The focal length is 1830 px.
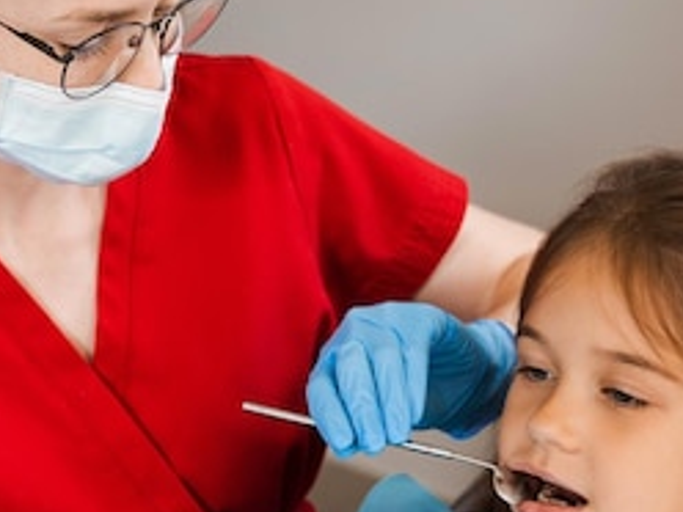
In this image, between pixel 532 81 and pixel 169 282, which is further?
pixel 532 81

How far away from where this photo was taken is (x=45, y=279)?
145cm

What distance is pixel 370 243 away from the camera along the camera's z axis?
1618 millimetres

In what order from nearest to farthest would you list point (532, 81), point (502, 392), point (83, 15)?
point (83, 15) → point (502, 392) → point (532, 81)

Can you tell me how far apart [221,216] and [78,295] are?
0.46 feet

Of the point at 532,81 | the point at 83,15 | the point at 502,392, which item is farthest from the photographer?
the point at 532,81

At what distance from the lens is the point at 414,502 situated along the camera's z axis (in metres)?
1.47

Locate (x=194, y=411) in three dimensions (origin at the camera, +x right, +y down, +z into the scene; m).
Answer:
(-0.12, 0.13, 1.49)

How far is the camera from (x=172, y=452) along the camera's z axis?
1478 mm

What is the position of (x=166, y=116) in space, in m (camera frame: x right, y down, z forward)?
(-0.15, -0.12, 1.53)

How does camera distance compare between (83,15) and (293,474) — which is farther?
(293,474)

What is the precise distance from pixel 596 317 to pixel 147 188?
398 mm

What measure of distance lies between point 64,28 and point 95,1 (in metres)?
0.03

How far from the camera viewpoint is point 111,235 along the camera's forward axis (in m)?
1.48

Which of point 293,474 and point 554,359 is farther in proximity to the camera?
point 293,474

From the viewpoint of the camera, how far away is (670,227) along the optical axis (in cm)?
133

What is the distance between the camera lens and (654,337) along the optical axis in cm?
130

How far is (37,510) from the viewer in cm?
142

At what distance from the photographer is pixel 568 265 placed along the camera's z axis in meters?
1.35

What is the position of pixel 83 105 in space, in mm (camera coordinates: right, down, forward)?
(-184, -107, 1316)

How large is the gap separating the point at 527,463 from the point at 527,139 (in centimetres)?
115

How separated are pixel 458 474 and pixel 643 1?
2.76ft

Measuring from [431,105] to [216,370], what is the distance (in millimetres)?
1137
